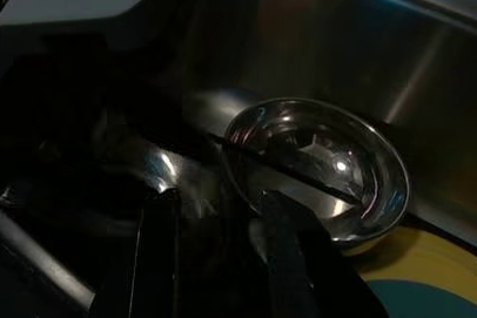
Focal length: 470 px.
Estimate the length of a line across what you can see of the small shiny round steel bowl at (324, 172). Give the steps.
True span ≈ 16.8 cm
Endpoints: (228, 129), (405, 208)
Apparent span = √((405 - 228)² + (208 - 129)²) = 194 px
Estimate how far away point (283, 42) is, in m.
0.481
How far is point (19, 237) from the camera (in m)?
0.160
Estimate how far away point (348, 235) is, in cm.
38.3
